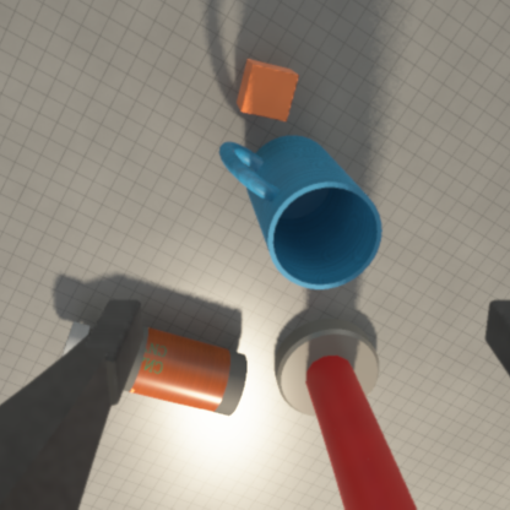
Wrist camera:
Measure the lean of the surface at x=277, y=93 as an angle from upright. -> ~90°
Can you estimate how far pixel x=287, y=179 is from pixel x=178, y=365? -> ~18 centimetres
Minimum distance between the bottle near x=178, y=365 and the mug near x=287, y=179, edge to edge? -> ~11 centimetres
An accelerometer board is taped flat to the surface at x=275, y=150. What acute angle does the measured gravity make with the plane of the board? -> ~0°
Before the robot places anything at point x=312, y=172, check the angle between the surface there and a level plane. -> ~90°
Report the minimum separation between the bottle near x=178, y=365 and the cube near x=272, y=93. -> ~19 centimetres
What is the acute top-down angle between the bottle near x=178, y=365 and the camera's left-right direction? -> ~22°
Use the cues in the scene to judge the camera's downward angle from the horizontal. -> ~64°
